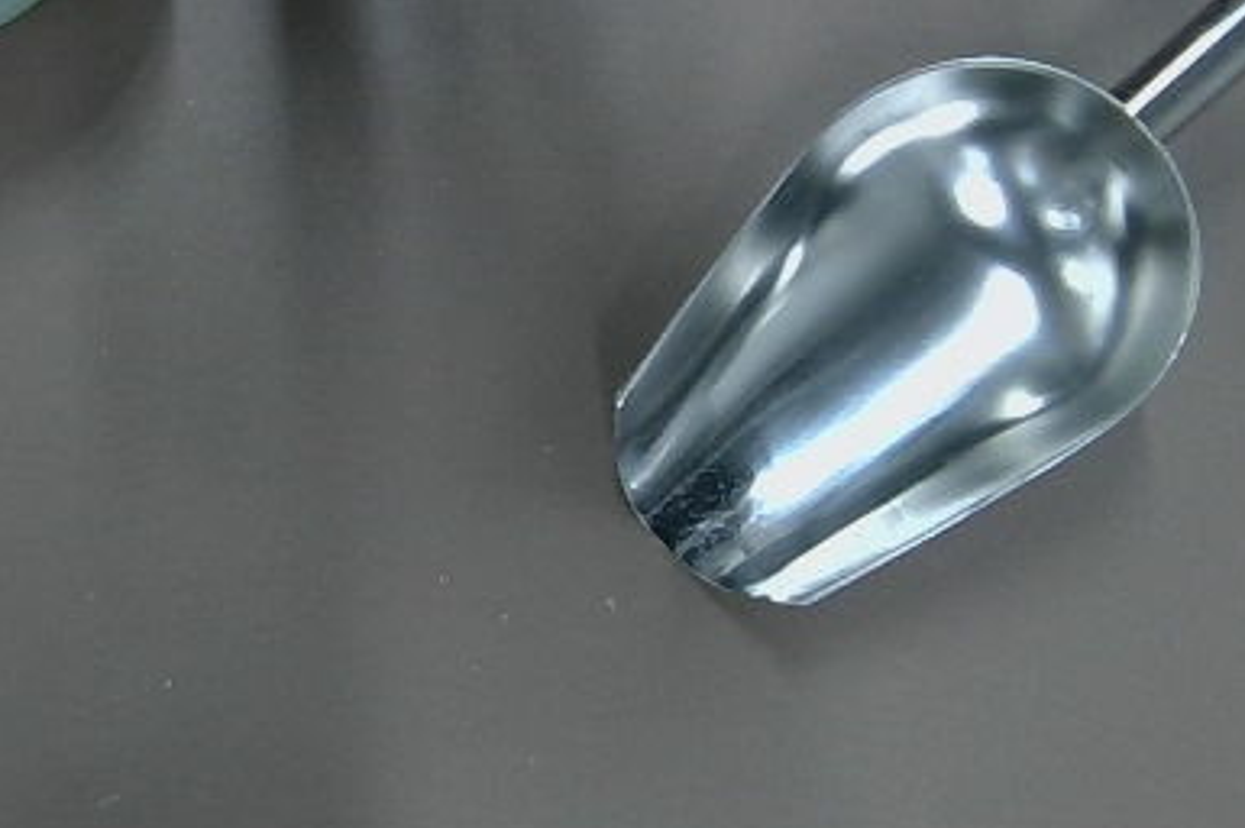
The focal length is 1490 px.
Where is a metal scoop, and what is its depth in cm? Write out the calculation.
Position in the image: (962, 289)
Opposite edges: (960, 61), (1156, 381)
Span in the image = sqrt((1156 - 960)^2 + (381 - 61)^2) = 375 px
Actual span: about 8.9 cm
Distance from the camera = focal length * actual span / span in the image = 1490 * 8.9 / 375 = 35.4 cm
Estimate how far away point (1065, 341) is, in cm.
36.5
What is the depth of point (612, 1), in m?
0.411
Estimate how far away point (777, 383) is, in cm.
37.1
